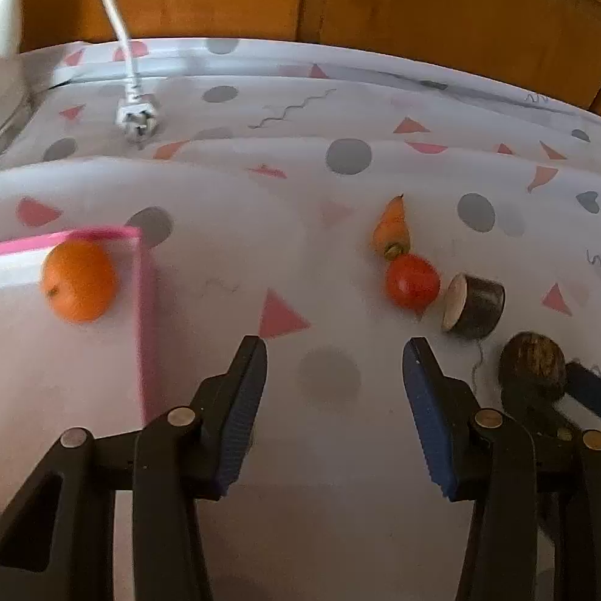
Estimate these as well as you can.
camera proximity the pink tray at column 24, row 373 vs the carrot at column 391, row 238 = The pink tray
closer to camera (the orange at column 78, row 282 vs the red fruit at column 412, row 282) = The orange
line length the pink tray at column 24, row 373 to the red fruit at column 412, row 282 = 206 mm
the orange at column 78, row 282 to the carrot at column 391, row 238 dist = 162 mm
